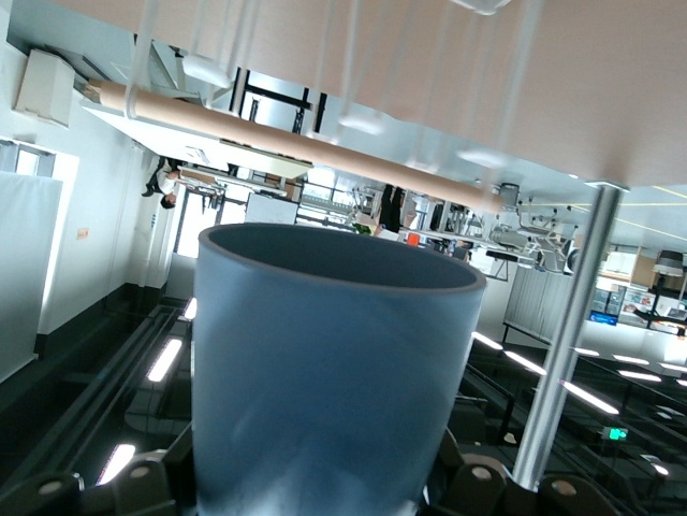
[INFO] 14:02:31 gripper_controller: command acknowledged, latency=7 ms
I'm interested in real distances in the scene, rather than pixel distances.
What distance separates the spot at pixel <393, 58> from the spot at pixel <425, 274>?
40.8 cm.

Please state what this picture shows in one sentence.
The picture shows an upside-down view of a large indoor workspace, with a blue cup in the foreground and people in the background.

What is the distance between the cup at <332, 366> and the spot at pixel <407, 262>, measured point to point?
6.5 cm.

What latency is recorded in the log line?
7 ms

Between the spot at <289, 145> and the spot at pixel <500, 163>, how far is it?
12.1 cm.

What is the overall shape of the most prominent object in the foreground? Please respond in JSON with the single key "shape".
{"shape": "tapered cylinder"}

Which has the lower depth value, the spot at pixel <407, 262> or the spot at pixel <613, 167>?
The spot at pixel <407, 262>.

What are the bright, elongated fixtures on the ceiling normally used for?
They are normally used to illuminate a room.

